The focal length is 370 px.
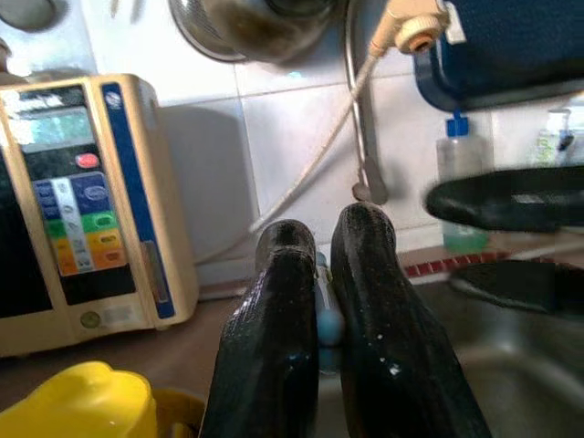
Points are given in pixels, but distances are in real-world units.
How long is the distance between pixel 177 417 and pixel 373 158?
0.44 metres

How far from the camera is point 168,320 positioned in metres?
0.40

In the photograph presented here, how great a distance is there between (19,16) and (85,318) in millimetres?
414

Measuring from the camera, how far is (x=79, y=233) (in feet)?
1.23

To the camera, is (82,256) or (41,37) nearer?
(82,256)

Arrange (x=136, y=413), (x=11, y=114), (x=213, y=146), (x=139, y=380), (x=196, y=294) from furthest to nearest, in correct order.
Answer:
(x=213, y=146)
(x=196, y=294)
(x=11, y=114)
(x=139, y=380)
(x=136, y=413)

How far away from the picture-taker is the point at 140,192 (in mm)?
378

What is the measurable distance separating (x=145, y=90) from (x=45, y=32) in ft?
0.79

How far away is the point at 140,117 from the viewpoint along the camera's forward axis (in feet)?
1.22

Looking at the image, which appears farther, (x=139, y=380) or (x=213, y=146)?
(x=213, y=146)

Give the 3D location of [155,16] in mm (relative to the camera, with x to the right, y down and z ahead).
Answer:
(-192, -283, 512)

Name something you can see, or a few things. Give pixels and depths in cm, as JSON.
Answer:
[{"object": "blue-green stem", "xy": [328, 315], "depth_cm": 7.3}]

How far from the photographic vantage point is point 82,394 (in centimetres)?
26.8

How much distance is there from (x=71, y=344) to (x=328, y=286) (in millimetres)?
411

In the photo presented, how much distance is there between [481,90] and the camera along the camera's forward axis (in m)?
0.52

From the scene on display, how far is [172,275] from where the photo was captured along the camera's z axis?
39.9 centimetres

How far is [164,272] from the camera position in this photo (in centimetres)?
39.6

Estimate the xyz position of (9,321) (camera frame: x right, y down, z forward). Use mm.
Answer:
(-292, 107, 377)
